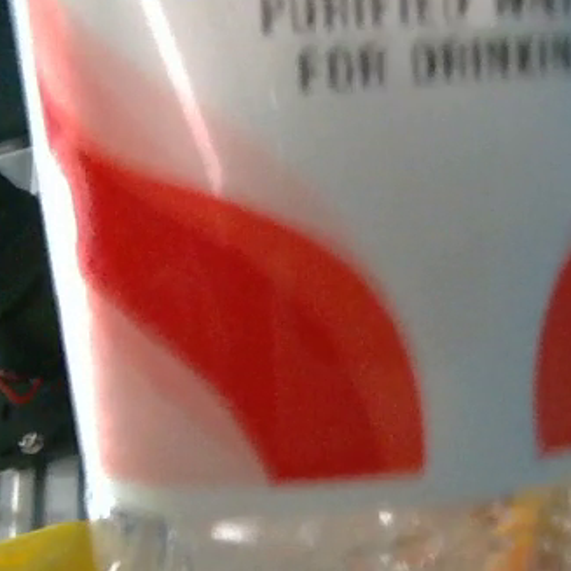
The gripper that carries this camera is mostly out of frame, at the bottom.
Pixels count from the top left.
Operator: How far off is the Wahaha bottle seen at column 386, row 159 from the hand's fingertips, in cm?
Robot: 5.7 cm.
